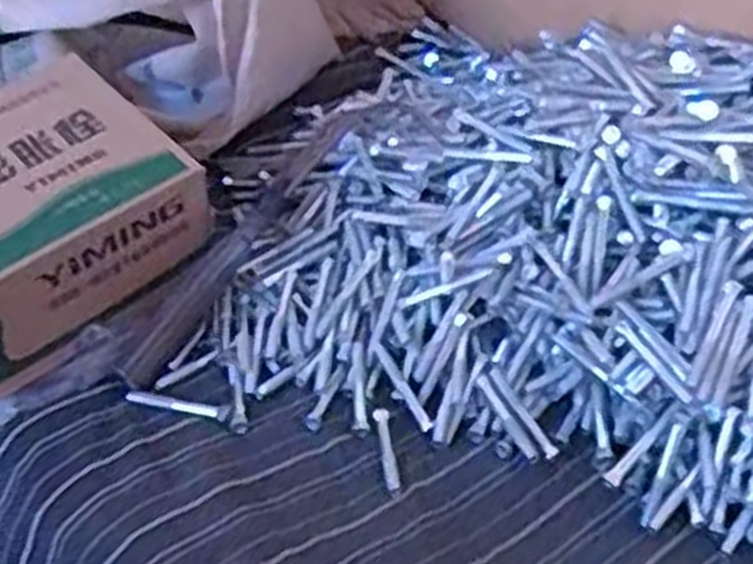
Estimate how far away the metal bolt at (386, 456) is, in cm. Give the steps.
Edges: (379, 408), (395, 494)
True size ≈ 4.5 cm
Apparent size = sqrt((395 - 379)^2 + (494 - 408)^2) = 87 px
Focal length ≈ 1010 px
Distance from the camera = focal length * true size / apparent size = 1010 * 4.5 / 87 = 52.2 cm
